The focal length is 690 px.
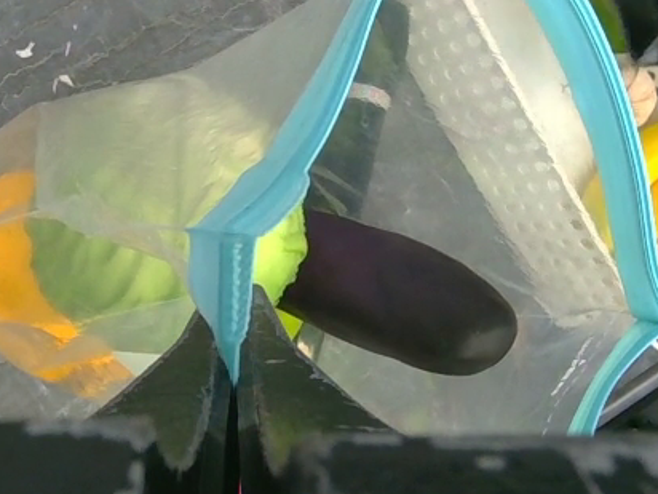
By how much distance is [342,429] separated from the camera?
0.253 ft

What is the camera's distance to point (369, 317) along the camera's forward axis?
0.200m

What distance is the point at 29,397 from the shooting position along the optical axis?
1.120ft

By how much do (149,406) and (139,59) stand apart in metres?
0.331

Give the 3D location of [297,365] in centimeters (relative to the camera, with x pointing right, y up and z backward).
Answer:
(-0.5, -1.7, -9.9)

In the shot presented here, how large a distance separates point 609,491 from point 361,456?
1.1cm

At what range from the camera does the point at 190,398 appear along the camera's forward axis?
0.278 ft

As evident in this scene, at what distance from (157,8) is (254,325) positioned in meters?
0.318

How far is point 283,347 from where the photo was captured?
0.106m

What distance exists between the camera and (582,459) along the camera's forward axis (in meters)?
0.035

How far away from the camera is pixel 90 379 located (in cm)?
34.3

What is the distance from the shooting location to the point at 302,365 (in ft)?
0.327

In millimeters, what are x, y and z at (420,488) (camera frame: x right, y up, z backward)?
(4, -11, -33)

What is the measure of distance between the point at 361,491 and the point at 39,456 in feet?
0.050

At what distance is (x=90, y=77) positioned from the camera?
0.361m

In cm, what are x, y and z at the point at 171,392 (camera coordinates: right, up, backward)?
(-2.0, -1.9, -8.7)

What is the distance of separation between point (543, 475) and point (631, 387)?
60.9 centimetres
